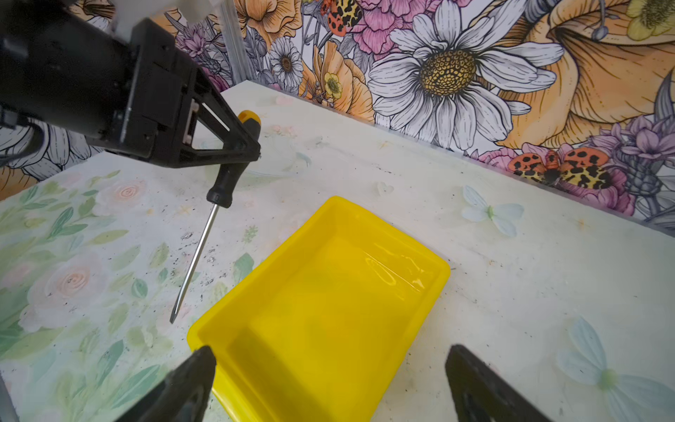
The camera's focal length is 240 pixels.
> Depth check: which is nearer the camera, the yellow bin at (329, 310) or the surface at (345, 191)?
the yellow bin at (329, 310)
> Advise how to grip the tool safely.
Hold it firmly by the handle.
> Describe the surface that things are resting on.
They are on a pale tabletop printed with flowers, leaves and butterflies or dragonflies.
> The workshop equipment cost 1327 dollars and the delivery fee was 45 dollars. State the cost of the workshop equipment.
The workshop equipment cost 1327 dollars.
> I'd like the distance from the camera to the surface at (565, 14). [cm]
33.8 cm
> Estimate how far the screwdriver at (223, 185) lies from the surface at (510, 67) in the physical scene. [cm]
50.1 cm
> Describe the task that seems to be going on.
A robot gripper is holding a screwdriver near a yellow bin, probably to place it inside or after picking it up.
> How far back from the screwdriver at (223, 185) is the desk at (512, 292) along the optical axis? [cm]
12.5 cm
